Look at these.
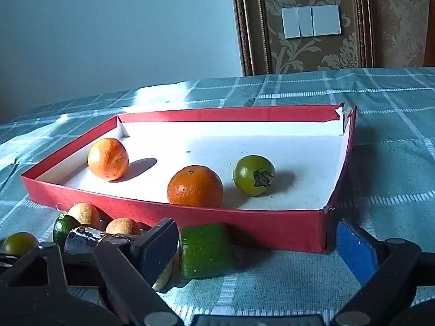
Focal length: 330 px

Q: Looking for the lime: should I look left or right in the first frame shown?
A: Left.
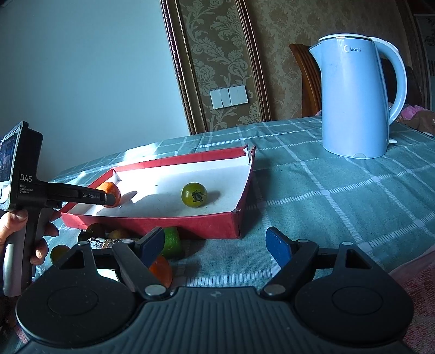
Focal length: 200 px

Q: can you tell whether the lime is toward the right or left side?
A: Left.
